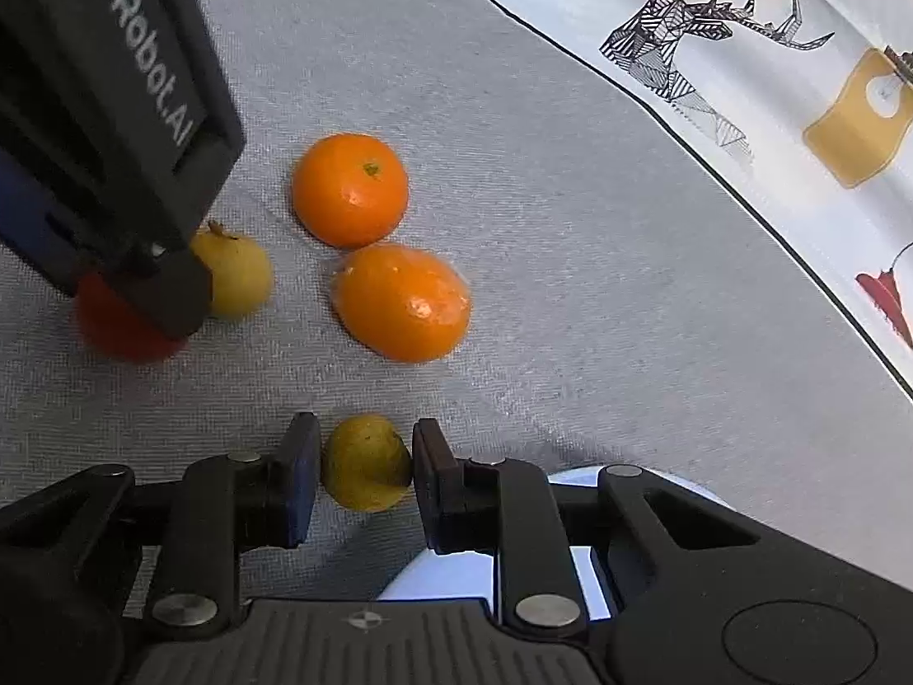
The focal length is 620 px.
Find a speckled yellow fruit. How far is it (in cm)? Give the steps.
Pixel: (366, 461)
Edge pixels: (367, 414), (367, 511)
Span in the image = 511 - 414 = 97 px
Actual span ≈ 2.4 cm
Depth = focal length * actual span / span in the image = 620 * 2.4 / 97 = 15.3 cm
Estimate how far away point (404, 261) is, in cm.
18.7
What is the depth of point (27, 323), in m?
0.17
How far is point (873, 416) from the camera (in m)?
0.27
